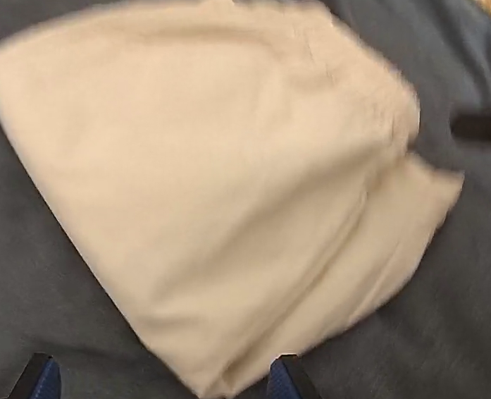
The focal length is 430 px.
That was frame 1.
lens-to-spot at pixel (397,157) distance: 9 inches.
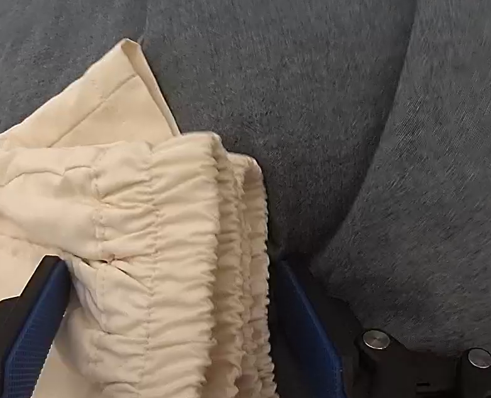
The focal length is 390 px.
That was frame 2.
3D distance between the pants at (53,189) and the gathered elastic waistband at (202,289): 2 inches.
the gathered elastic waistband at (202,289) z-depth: 3 inches.
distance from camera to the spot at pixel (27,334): 3 inches.
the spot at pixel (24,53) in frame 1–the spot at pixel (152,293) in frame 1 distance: 6 inches.
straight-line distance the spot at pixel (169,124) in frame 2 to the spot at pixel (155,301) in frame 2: 2 inches.
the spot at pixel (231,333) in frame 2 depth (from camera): 3 inches.
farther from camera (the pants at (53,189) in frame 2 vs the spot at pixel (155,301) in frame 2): The pants at (53,189) in frame 2.
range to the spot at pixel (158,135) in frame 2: 4 inches.
